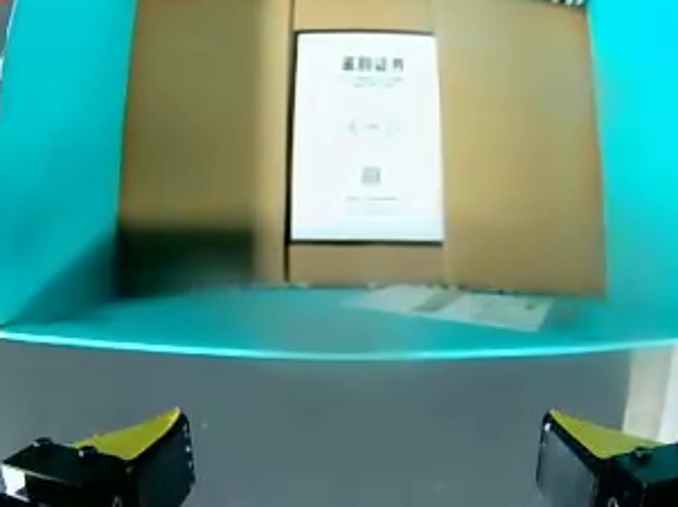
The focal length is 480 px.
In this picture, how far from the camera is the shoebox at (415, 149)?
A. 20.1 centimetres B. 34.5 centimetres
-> B
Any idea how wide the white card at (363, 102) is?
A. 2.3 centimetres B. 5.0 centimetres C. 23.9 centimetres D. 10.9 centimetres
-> D
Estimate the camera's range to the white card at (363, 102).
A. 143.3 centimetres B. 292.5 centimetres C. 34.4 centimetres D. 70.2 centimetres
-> C
